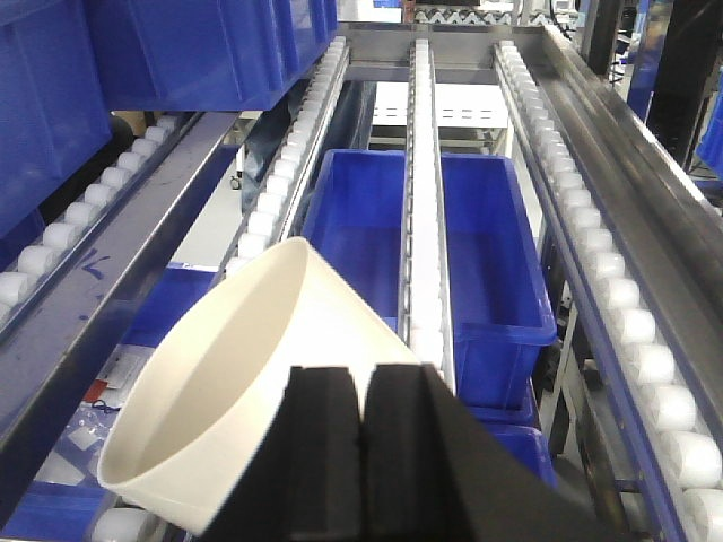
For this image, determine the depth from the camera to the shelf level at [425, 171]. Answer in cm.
59.3 cm
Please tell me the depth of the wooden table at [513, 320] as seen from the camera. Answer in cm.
wooden table not visible
